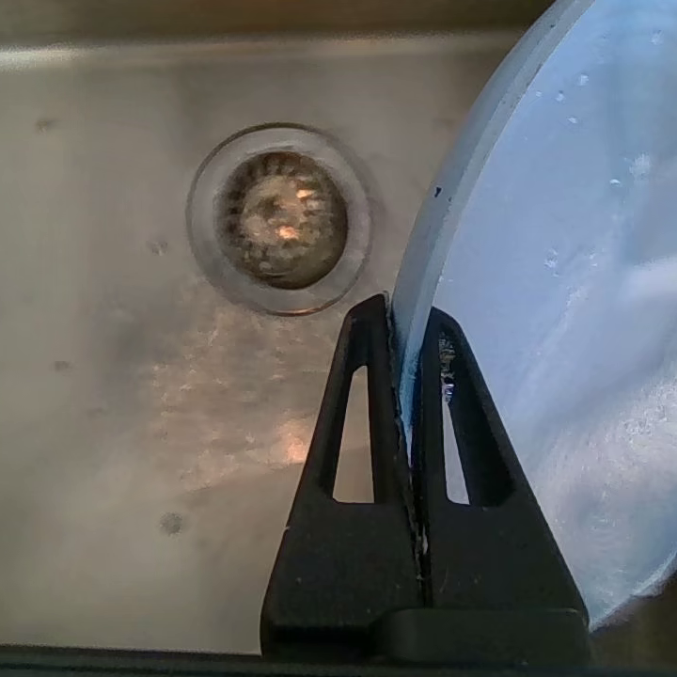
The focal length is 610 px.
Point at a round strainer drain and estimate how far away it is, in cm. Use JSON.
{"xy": [276, 205], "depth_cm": 35.0}
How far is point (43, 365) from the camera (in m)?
0.316
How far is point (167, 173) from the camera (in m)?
0.327
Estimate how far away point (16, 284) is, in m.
0.306
